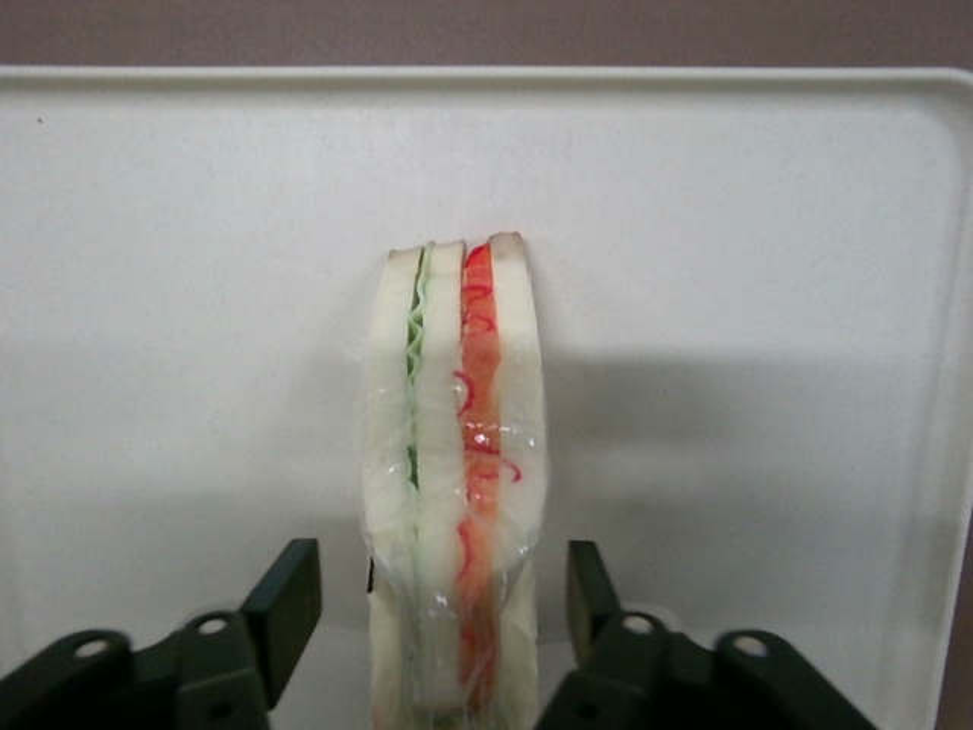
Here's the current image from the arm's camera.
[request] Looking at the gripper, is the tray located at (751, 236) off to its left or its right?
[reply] right
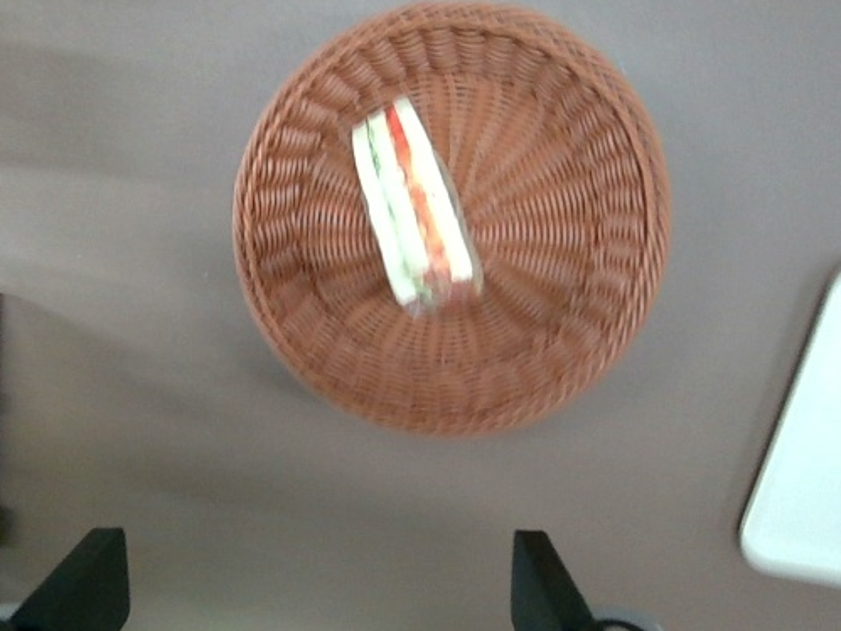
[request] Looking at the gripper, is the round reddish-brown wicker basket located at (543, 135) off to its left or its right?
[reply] right
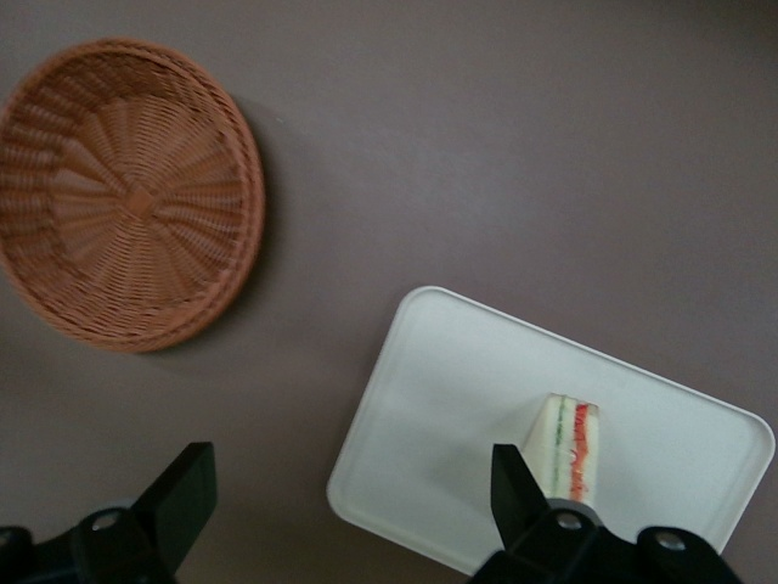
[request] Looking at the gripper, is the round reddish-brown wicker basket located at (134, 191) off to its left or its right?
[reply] left
